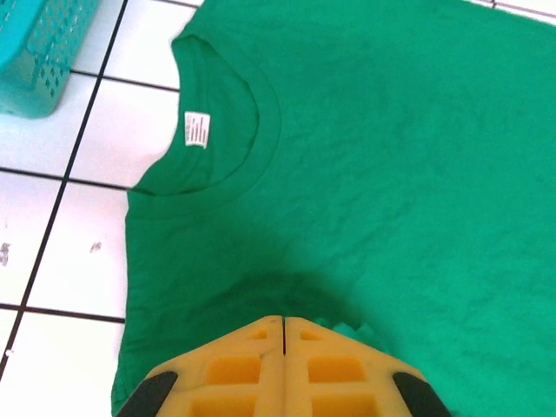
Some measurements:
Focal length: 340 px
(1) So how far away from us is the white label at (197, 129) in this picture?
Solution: The depth is 0.295 metres.
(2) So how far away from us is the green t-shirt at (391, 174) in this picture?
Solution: The depth is 0.312 metres.
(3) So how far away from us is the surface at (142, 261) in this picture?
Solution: The depth is 0.259 metres.
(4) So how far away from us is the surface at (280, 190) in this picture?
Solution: The depth is 0.291 metres.
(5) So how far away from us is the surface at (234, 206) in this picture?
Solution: The depth is 0.281 metres.
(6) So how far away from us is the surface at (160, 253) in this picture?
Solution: The depth is 0.262 metres.
